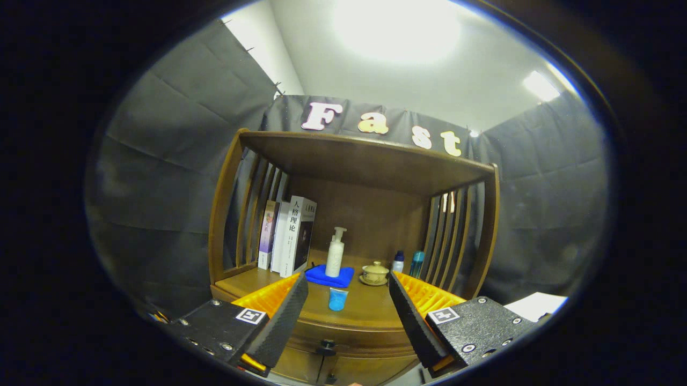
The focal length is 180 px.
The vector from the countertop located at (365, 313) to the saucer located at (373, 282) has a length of 6.8 in.
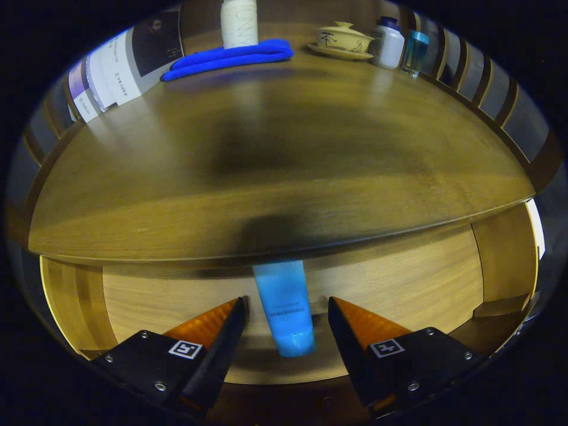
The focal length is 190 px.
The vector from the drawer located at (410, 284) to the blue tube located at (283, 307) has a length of 5.0 in.
